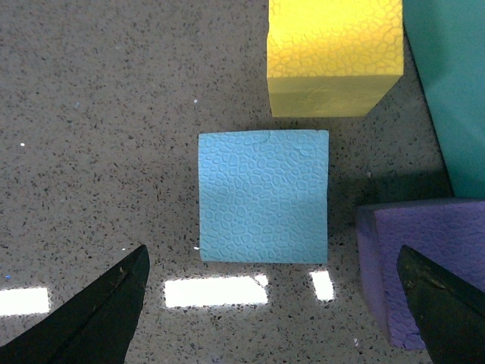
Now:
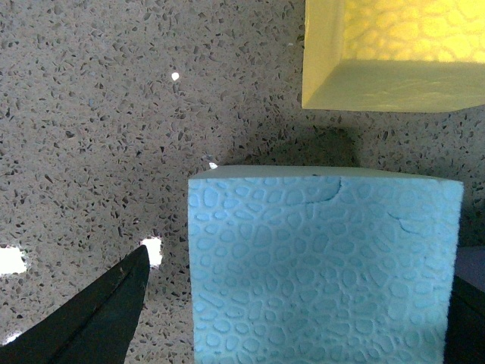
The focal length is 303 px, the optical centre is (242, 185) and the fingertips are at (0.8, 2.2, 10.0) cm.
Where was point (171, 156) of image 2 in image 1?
[192, 149]
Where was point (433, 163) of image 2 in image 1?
[359, 148]
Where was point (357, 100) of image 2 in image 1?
[299, 107]
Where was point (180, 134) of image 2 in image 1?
[198, 134]
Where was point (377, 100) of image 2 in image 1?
[310, 106]
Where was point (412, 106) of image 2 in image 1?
[336, 110]
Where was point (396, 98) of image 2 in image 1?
[320, 104]
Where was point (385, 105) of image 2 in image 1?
[320, 111]
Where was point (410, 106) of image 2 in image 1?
[334, 110]
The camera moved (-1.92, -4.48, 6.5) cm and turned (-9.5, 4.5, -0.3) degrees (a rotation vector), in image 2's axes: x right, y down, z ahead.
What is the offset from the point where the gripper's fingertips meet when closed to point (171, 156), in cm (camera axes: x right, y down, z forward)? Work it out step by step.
Match in image 1: (192, 149)
Lens distortion: small
With the camera's turn undone = (192, 149) rotated by (9.5, -4.5, 0.3) degrees = (165, 95)
Parallax in y = 95 − 156 = -61 px
Pixels from centre = 95 − 185 = -90 px
Depth = (focal length × move down − pixels from centre × move ahead) / parallax = (303 × (-4.48) − (-90) × 6.5) / (-61) = (-1357.44 − (-585)) / (-61) = -772.44 / (-61) = 12.7 cm
Right of the camera = (x − centre x) × depth / focal length = (171 − 242) × 12.7 / 303 = -3.0 cm
Down from the camera = (y − centre y) × depth / focal length = (156 − 185) × 12.7 / 303 = -1.2 cm
From the fingertips = (right, down, depth) − fingertips = (-3.0, -1.2, 12.7) − (0.8, 2.2, 10.0) = (-3.8, -3.4, 2.7) cm
Is that point where the fingertips would close? no
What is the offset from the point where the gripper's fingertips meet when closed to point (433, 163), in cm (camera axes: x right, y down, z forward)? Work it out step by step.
Match in image 1: (359, 148)
Lens distortion: small
With the camera's turn undone = (359, 148) rotated by (9.5, -4.5, 0.3) degrees = (336, 98)
Parallax in x = 336 − 433 = -97 px
Pixels from centre = 336 − 242 = 94 px
Depth = (focal length × move right − pixels from centre × move ahead) / parallax = (303 × (-1.92) − 94 × 6.5) / (-97) = (-581.76 − 611) / (-97) = -1192.76 / (-97) = 12.3 cm
Right of the camera = (x − centre x) × depth / focal length = (433 − 242) × 12.3 / 303 = 7.8 cm
Down from the camera = (y − centre y) × depth / focal length = (163 − 185) × 12.3 / 303 = -0.9 cm
From the fingertips = (right, down, depth) − fingertips = (7.8, -0.9, 12.3) − (0.8, 2.2, 10.0) = (7.0, -3.1, 2.3) cm
Is that point where the fingertips would close? no
